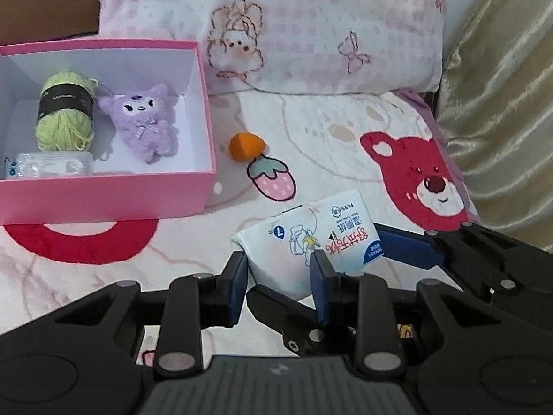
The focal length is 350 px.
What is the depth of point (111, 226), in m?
0.387
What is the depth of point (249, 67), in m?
0.528
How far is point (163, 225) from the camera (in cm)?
41.2
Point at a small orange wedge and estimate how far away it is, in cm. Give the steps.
Pixel: (245, 146)
Opposite edges: (229, 147), (266, 147)
Size in pixels = 266 − 229 = 37 px
Actual size ≈ 5.4 cm
Distance from the camera = focal length × actual size / size in pixels = 350 × 5.4 / 37 = 51.1 cm
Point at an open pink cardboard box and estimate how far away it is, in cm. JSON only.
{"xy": [86, 196], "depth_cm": 32.5}
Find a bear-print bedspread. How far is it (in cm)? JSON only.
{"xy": [320, 133], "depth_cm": 57.1}
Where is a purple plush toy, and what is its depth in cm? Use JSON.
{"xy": [144, 121], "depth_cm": 43.6}
